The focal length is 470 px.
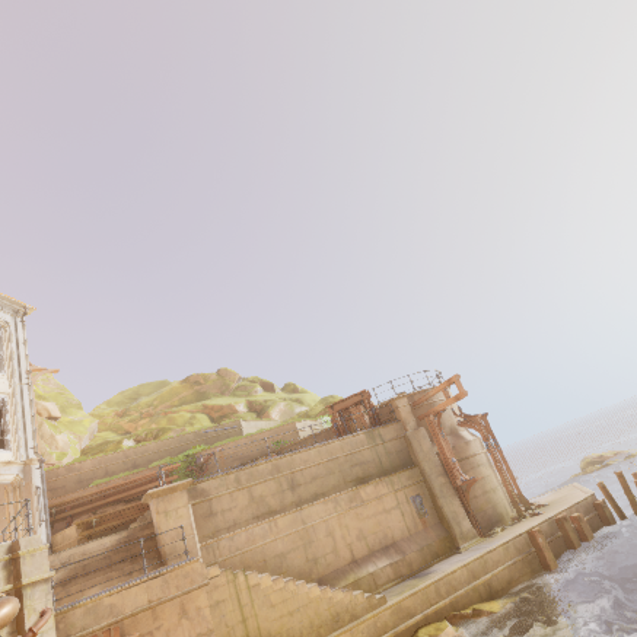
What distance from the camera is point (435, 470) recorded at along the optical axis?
21104 millimetres

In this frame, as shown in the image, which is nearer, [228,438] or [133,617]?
[133,617]

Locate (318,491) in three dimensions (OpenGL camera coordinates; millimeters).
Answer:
(69, -7110, -19271)

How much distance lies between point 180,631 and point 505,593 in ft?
37.0

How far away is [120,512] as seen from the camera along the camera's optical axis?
70.6 feet

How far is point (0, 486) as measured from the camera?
2232 cm

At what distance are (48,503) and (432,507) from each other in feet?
60.8

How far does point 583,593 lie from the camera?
16780 millimetres

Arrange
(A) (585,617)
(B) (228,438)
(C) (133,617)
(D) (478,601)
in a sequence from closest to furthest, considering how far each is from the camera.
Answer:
(C) (133,617) → (A) (585,617) → (D) (478,601) → (B) (228,438)

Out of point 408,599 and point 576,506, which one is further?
point 576,506

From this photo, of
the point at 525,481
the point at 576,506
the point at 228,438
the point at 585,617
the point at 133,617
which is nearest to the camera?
the point at 133,617

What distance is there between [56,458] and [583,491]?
28056mm

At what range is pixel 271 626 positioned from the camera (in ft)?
45.9

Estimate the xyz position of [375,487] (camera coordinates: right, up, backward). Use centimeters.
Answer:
(250, -726, -2004)

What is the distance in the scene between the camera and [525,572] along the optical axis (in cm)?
1757

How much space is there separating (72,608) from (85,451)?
20.4 meters

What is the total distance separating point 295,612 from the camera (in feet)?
47.1

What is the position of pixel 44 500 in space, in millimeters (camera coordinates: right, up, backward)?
(-12309, -8261, -21992)

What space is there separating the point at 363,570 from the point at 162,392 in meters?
27.0

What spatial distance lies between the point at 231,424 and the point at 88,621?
52.7 ft

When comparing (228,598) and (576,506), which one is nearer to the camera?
(228,598)

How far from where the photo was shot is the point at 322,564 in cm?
1782

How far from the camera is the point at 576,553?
1839cm
